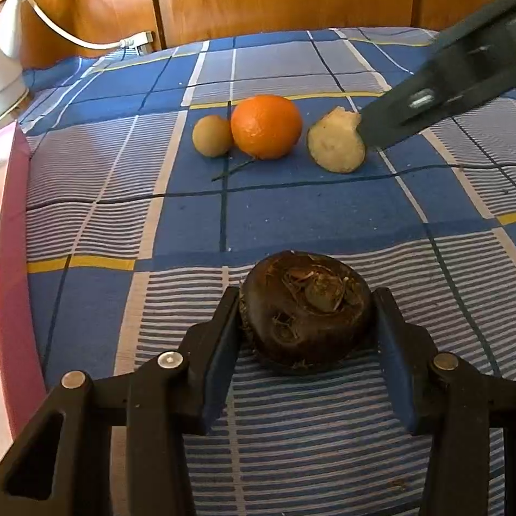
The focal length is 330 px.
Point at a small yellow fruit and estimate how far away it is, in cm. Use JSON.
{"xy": [213, 138], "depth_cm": 18.7}
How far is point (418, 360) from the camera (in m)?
0.075
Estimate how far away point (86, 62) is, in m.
0.391
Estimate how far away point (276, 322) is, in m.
0.098
